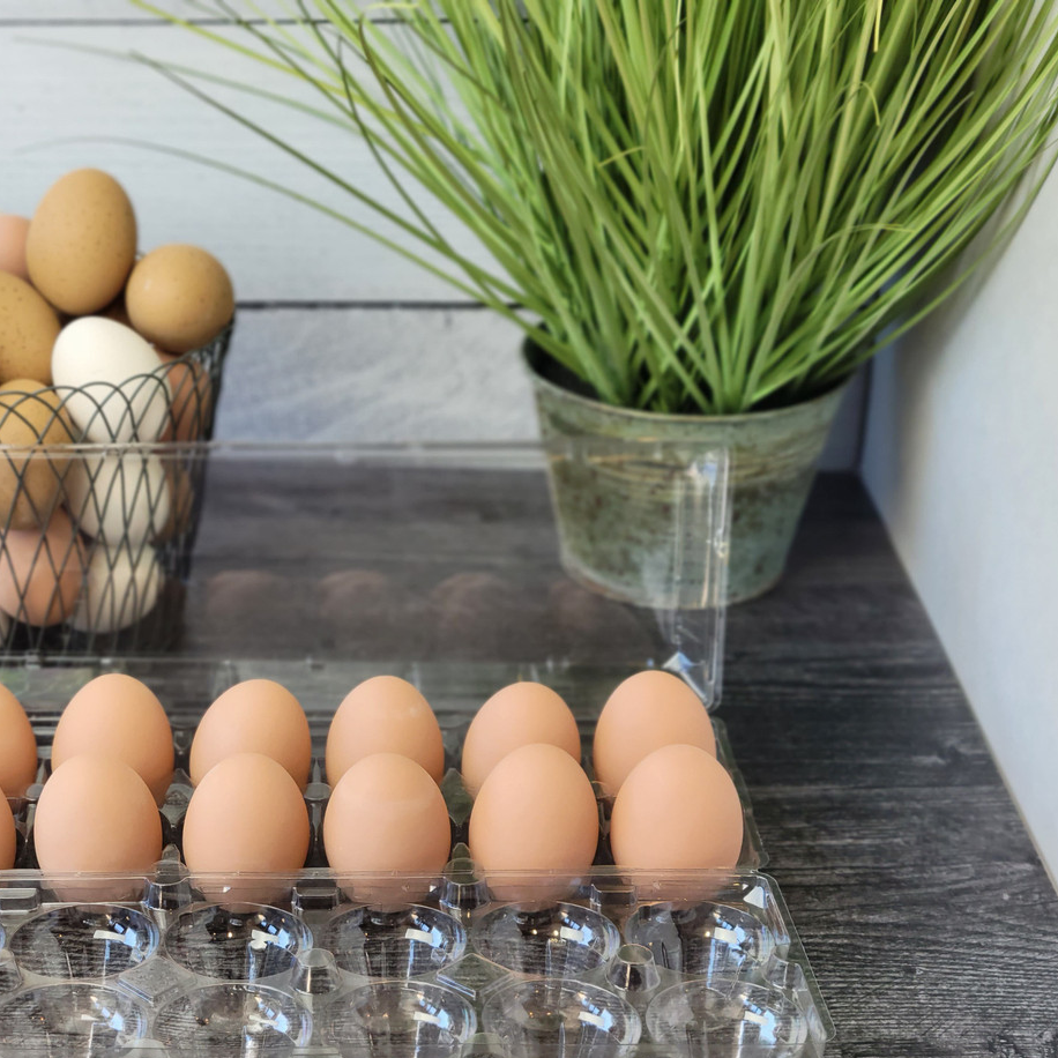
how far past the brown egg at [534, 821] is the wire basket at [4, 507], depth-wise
4.4 in
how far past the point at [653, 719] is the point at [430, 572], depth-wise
4.9 in
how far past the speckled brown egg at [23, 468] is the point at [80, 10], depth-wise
5.8 in
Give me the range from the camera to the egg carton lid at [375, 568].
31.7 in
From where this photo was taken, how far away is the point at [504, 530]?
33.0 in
